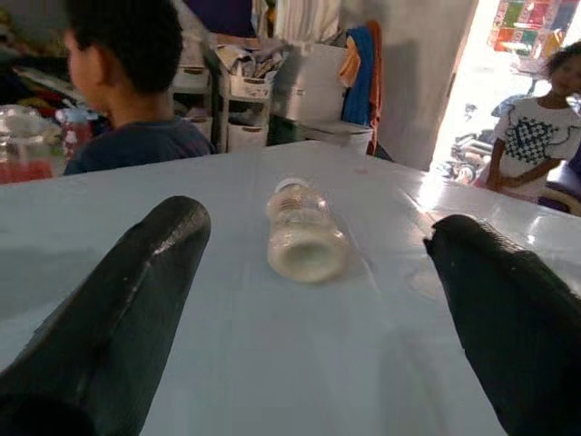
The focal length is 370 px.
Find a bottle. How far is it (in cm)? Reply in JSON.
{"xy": [307, 245], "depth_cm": 28.8}
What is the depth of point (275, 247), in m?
0.277
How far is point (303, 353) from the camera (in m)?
0.198
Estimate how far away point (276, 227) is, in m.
0.296
